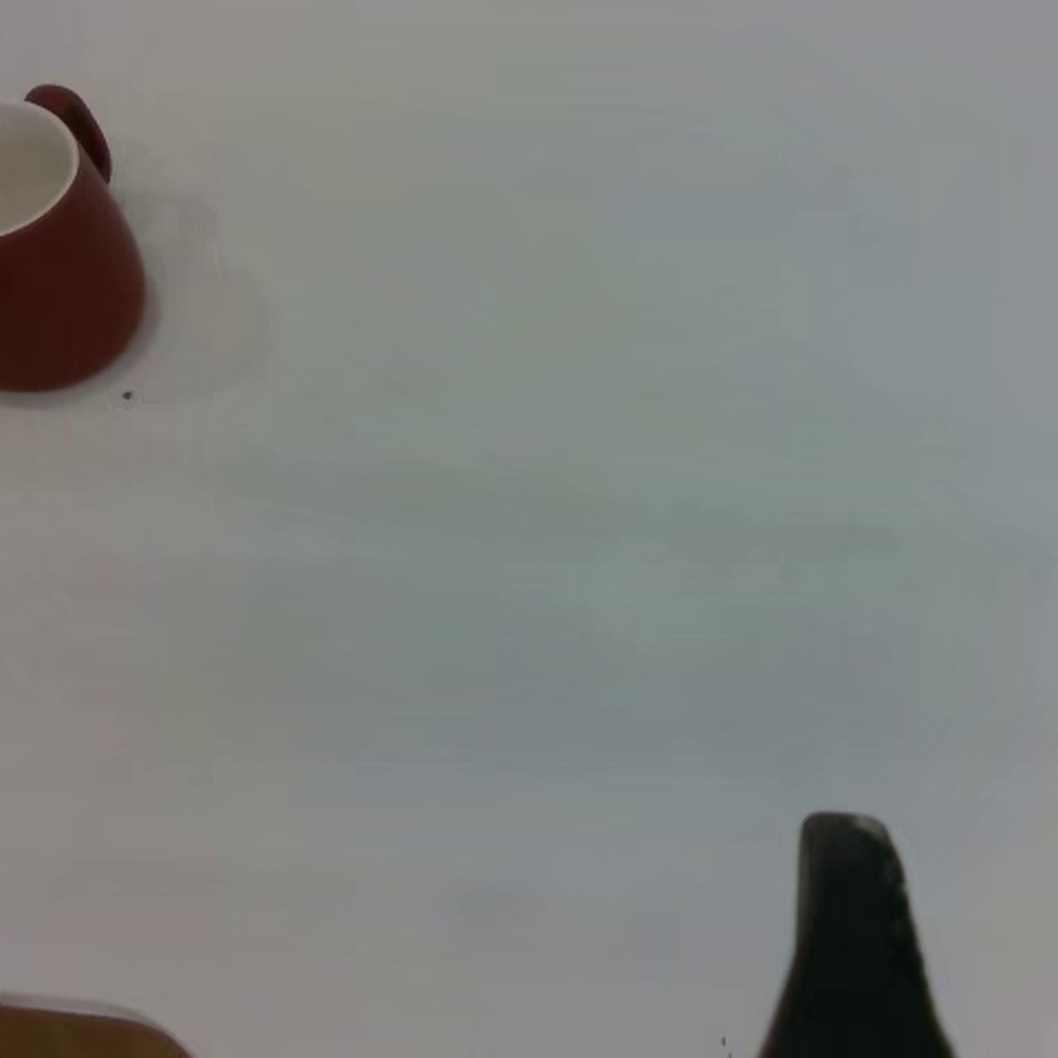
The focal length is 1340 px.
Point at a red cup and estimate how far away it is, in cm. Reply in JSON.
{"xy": [31, 276], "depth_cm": 50.4}
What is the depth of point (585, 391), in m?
0.574
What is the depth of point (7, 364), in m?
0.539
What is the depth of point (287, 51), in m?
0.670
